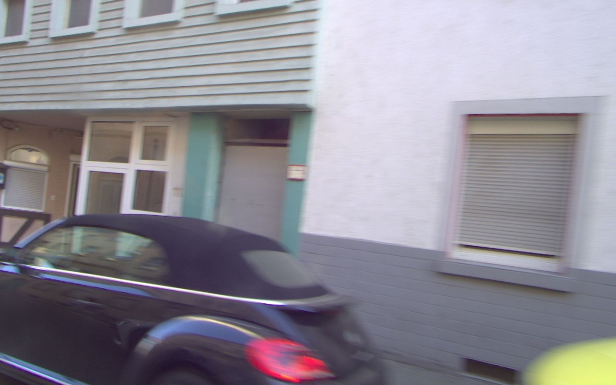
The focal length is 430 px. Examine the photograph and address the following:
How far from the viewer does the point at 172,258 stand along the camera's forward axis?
9.00ft

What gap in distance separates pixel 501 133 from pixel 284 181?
2.85m

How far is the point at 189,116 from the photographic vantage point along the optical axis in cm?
687

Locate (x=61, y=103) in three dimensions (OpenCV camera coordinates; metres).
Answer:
(-4.51, -1.57, 7.70)

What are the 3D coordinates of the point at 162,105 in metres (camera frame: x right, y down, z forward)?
(-2.30, -1.31, 6.78)

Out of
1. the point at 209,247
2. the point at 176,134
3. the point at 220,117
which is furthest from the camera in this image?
the point at 176,134

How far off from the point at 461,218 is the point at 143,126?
5430mm

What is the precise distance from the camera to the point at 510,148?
519 centimetres

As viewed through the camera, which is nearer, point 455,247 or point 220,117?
point 455,247

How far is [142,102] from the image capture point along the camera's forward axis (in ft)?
22.9

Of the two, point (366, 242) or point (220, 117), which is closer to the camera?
point (366, 242)

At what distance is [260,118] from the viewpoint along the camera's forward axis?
6709mm

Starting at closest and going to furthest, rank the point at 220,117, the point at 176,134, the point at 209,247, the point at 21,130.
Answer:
the point at 209,247
the point at 220,117
the point at 176,134
the point at 21,130

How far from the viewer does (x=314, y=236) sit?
5835 mm

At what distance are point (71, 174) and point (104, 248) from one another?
8219mm

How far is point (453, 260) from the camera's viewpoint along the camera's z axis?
17.3 feet

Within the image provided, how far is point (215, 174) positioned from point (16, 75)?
503cm

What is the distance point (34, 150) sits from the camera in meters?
9.68

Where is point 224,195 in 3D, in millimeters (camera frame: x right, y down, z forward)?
(-1335, 54, 6793)

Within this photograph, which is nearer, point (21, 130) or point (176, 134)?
point (176, 134)

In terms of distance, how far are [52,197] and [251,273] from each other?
897cm

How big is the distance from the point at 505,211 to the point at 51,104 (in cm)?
771

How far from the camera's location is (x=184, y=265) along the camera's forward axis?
2.66m
